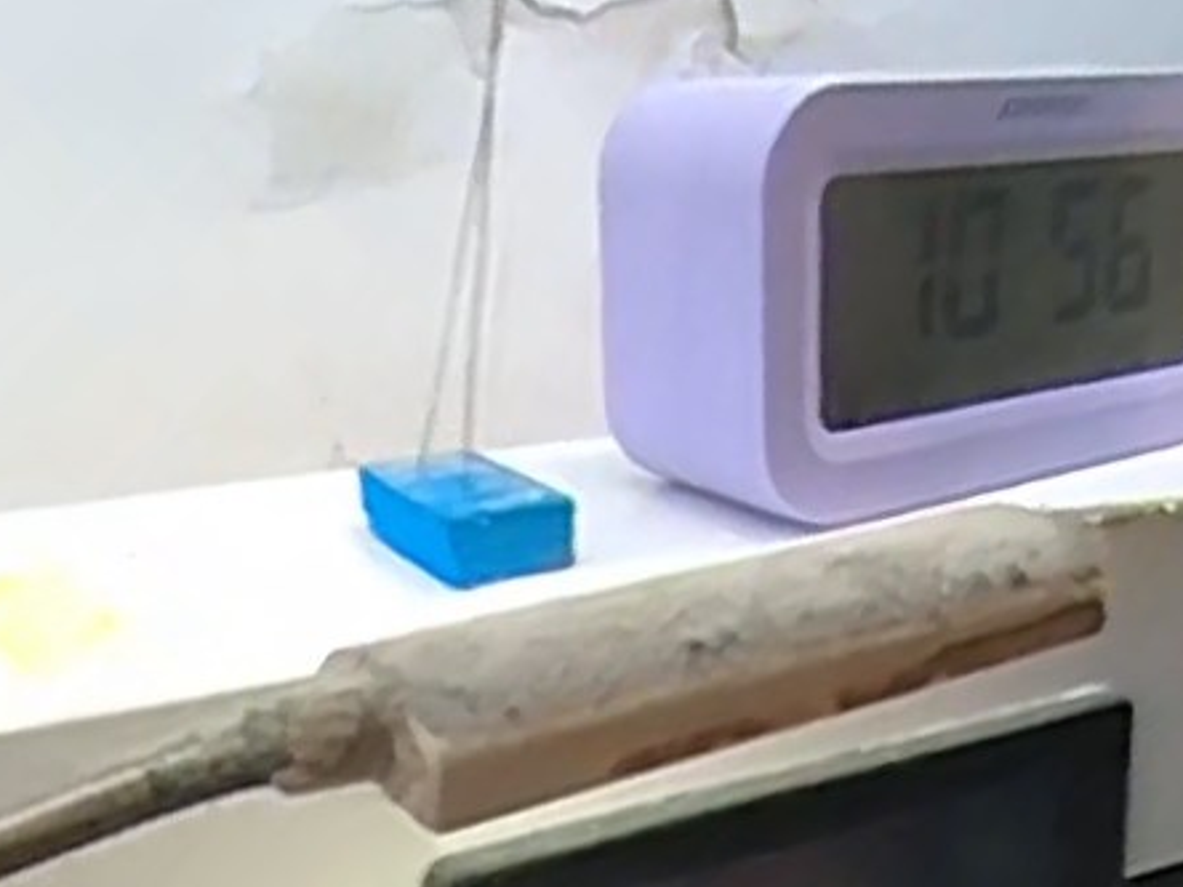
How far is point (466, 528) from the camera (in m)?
0.297
